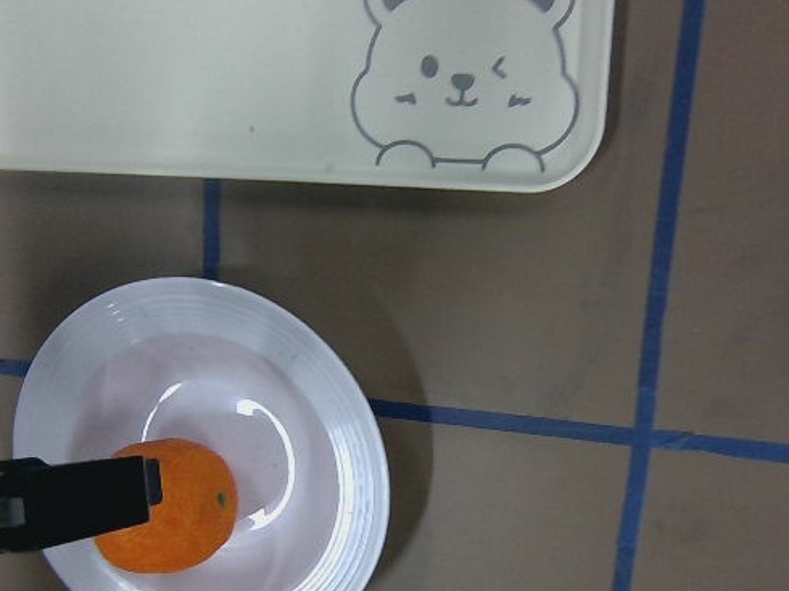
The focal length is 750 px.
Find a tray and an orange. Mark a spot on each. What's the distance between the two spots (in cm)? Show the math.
Tray: at (417, 92), depth ≈ 37.9 cm
Orange: at (189, 527), depth ≈ 37.7 cm
Difference across the image ≈ 24.9 cm
Depth difference = 37.9 − 37.7 = 0.2 cm
Straight-line distance = √(difference across the image² + depth difference²) = √(24.9² + 0.2²) = 24.9 cm
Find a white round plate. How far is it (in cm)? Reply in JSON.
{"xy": [195, 359], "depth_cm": 41.4}
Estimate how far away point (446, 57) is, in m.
0.374
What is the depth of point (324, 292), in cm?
41.0
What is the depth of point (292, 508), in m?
0.429
